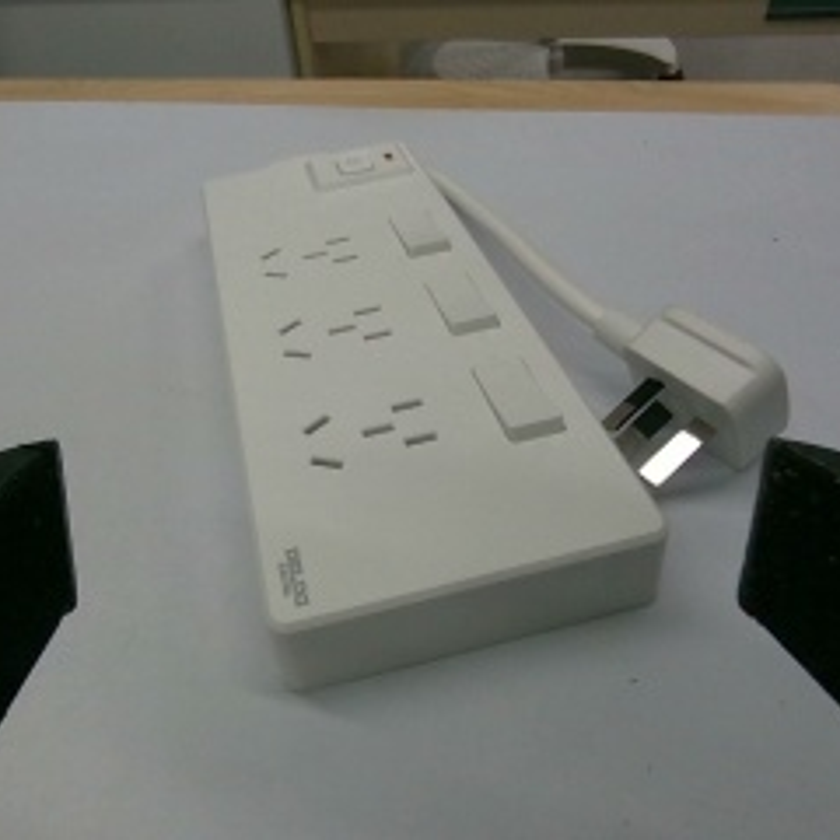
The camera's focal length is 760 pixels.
Does the power strip stretch wider than 0.15 meters?
No.
